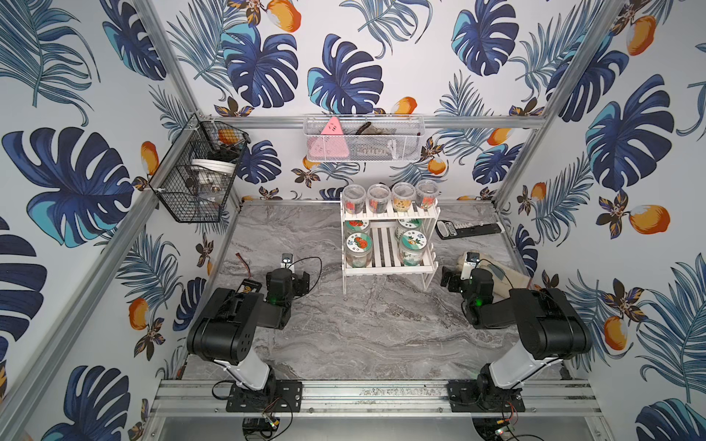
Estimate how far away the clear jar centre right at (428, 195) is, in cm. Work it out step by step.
Physical size ~ 9.5 cm
Opposite edges: (428, 179), (428, 211)
Apparent size = 211 - 179 = 32 px
Focal length ~ 270 px
Distance from the camera = focal length * physical size / apparent size = 270 * 9.5 / 32 = 80.2 cm
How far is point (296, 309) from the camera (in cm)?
92.6
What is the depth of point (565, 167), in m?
0.880
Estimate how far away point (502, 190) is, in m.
1.210
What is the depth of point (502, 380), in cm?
62.6
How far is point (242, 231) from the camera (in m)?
1.148
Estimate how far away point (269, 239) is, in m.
1.115
